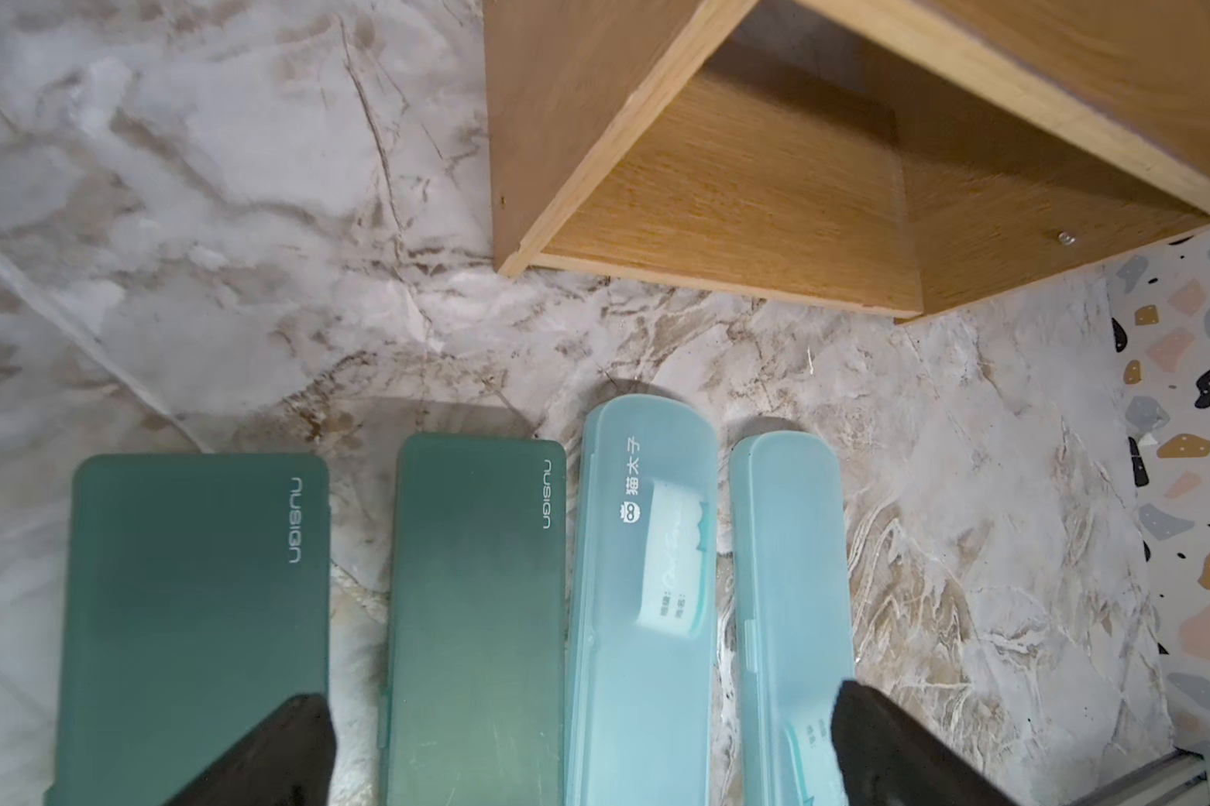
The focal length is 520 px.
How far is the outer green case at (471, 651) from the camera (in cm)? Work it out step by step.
Actual size: about 6.8 cm
Endpoints: (389, 650), (563, 653)
Size in the image = sqrt((563 - 389)^2 + (653 - 650)^2) = 174 px
Distance from the camera = focal length * actual size / size in the image = 520 * 6.8 / 174 = 20.3 cm
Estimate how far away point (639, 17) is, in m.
0.140
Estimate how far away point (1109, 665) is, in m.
0.475
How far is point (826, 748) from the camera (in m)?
0.283
